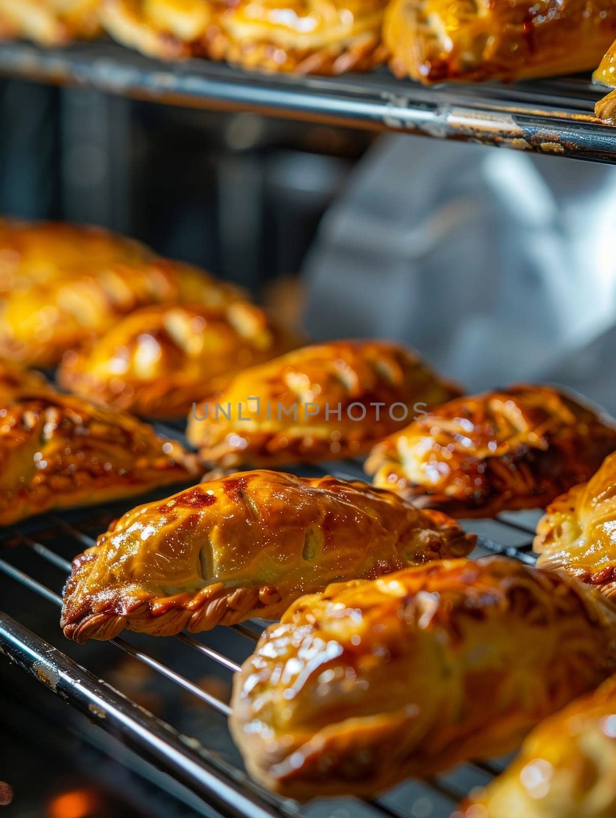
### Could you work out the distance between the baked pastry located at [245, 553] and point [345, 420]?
0.170 metres

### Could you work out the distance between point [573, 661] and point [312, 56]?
0.294 metres

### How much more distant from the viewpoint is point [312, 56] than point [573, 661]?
0.176 metres

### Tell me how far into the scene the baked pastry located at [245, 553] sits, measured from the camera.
0.497 metres

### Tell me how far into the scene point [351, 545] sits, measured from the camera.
0.503 metres

